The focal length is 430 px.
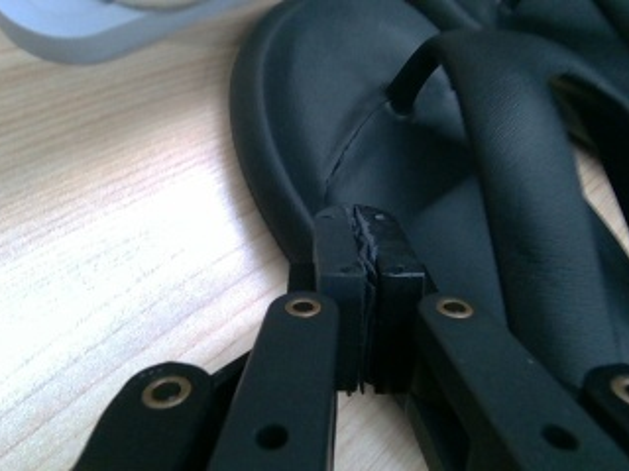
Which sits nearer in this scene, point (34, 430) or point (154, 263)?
point (34, 430)

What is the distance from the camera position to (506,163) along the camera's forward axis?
0.111 meters

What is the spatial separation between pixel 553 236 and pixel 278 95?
92 millimetres

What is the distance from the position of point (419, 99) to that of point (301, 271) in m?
0.100

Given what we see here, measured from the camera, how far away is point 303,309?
77 mm

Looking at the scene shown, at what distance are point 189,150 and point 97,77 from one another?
0.130 ft

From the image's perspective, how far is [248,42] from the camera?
0.490 ft

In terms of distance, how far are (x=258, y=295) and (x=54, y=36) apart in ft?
0.338

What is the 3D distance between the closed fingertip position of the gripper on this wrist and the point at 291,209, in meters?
0.027

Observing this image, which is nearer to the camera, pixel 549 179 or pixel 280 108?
pixel 549 179

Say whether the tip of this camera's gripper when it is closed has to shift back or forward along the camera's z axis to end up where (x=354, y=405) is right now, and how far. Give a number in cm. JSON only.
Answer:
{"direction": "forward", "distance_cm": 2.1}

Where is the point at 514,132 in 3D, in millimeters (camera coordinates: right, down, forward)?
(52, -27, 112)

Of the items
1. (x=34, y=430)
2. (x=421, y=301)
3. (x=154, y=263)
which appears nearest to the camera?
(x=421, y=301)

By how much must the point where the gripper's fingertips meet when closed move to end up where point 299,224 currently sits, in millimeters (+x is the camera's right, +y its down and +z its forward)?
(-13, -10, 16)

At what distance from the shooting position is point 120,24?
13.9 cm

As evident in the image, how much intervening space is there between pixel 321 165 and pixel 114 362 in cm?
8.5

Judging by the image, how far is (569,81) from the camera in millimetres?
131

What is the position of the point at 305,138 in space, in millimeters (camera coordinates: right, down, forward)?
(-3, -32, 141)

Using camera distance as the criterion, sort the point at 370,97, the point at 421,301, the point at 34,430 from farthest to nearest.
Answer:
the point at 370,97
the point at 34,430
the point at 421,301

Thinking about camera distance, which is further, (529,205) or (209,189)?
(209,189)

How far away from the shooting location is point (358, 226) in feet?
0.328

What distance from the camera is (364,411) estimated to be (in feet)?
0.440

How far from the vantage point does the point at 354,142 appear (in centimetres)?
14.9

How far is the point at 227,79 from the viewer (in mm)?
158

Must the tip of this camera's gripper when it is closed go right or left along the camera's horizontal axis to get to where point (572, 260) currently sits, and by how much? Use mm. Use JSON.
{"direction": "right", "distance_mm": 56}

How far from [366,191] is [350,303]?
0.231 ft

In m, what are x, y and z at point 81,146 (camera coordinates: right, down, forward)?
(-0.074, -0.028, 0.132)
